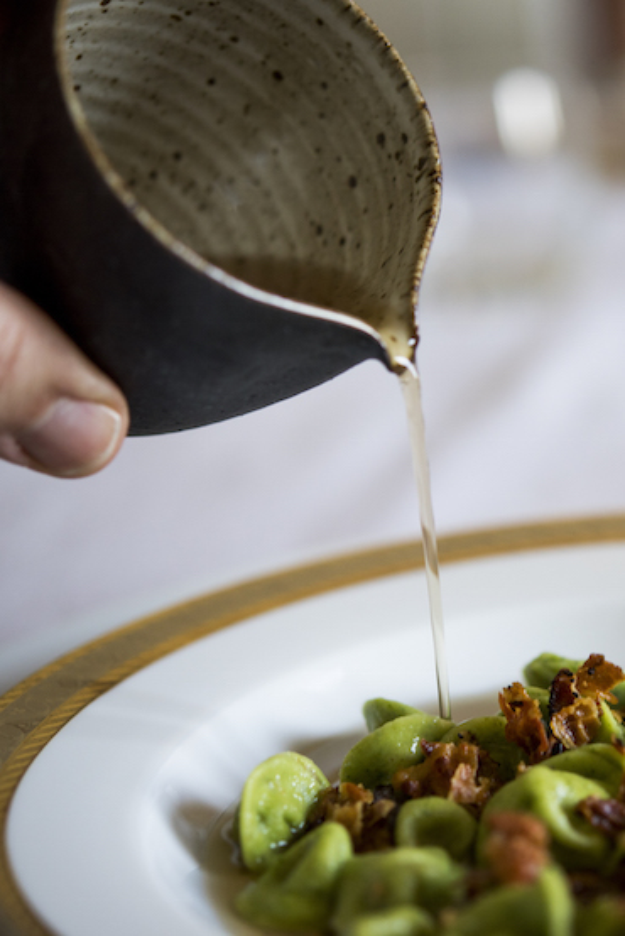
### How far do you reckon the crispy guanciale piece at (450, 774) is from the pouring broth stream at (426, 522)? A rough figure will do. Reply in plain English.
Around 2 in.

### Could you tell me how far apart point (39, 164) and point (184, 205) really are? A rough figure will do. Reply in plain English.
About 2 in, straight-line.

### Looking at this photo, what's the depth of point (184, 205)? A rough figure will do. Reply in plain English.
About 13 in from the camera.

